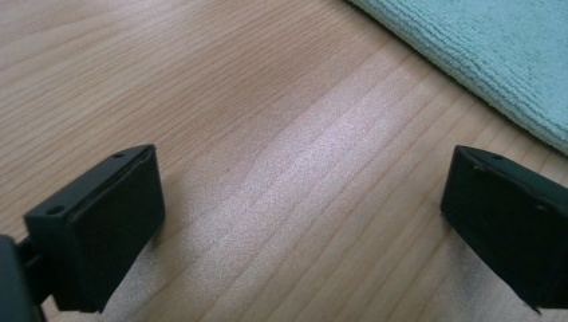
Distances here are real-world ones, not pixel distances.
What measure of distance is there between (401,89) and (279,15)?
0.207 feet

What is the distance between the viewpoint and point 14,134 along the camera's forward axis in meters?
0.105

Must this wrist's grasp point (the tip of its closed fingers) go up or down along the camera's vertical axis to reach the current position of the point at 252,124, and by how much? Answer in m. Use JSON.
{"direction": "up", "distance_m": 0.020}

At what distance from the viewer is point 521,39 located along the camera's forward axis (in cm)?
12.1

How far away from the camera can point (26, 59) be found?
119 millimetres

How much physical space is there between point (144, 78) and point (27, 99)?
1.74 inches

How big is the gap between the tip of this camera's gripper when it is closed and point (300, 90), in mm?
34

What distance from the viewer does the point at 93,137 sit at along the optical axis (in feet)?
0.346

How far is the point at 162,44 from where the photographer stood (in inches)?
4.84

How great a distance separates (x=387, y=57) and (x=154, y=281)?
0.120m

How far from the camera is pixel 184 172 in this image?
10.0 centimetres

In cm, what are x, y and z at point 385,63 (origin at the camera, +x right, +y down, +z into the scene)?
(4.3, -4.0, 12.0)

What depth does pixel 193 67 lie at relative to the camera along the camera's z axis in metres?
0.118

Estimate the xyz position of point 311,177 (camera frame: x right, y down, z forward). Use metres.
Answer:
(0.010, 0.006, 0.100)

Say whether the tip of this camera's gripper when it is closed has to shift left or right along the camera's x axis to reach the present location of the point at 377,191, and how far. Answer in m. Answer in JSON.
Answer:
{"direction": "right", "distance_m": 0.021}

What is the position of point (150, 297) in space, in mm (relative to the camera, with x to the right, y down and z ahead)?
(-39, 40, 85)

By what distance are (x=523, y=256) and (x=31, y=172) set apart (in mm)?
146

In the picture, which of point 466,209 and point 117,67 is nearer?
point 466,209

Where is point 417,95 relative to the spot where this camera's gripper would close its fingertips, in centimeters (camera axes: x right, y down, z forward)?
(4.3, -3.2, 0.2)

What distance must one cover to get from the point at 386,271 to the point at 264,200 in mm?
44

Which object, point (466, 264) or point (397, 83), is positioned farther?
point (397, 83)

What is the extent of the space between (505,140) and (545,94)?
0.024 metres

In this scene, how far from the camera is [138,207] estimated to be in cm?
7.2

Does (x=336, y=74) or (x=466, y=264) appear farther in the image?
(x=336, y=74)

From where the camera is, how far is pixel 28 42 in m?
0.122
